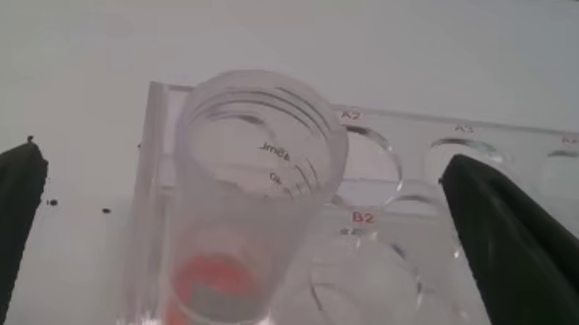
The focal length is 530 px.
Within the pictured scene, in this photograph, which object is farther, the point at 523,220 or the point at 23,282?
the point at 23,282

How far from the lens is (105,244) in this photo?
19.4cm

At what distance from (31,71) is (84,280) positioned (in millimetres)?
106

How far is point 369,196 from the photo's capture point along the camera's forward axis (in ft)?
0.530

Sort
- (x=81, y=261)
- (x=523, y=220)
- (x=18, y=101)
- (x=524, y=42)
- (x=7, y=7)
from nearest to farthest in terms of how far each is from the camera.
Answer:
(x=523, y=220) → (x=81, y=261) → (x=18, y=101) → (x=7, y=7) → (x=524, y=42)

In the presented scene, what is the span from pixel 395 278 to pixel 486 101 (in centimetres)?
15.6

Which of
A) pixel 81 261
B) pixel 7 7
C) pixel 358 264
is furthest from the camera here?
pixel 7 7

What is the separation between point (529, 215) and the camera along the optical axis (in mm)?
106

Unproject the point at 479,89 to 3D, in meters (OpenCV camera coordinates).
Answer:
(0.097, -0.037, 0.296)

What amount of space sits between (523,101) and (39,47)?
0.247m

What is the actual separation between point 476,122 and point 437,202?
125 mm

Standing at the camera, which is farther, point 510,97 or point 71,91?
point 510,97

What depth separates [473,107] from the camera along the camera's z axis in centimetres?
28.7

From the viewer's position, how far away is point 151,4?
0.271m

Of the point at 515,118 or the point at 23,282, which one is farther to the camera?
the point at 515,118

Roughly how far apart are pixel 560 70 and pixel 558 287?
0.855ft

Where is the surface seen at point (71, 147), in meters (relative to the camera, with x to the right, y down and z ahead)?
(-0.093, -0.006, 0.213)

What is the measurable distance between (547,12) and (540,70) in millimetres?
53

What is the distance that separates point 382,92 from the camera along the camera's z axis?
0.909ft

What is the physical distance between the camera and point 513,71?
1.016ft

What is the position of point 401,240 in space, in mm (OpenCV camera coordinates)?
(32, 23, 162)

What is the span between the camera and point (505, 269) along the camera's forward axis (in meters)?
0.104

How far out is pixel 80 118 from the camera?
0.728 ft
